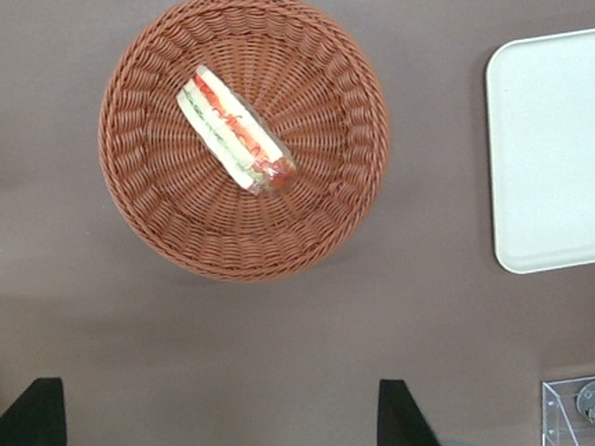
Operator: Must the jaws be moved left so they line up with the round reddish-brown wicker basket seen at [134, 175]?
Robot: Yes.
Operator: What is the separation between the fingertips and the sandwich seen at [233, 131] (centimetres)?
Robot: 35.2 centimetres.
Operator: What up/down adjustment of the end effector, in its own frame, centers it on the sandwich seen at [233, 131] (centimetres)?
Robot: 7.5 centimetres up.
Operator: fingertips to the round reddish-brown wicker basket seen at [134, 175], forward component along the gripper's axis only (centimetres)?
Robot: 41.3 centimetres.
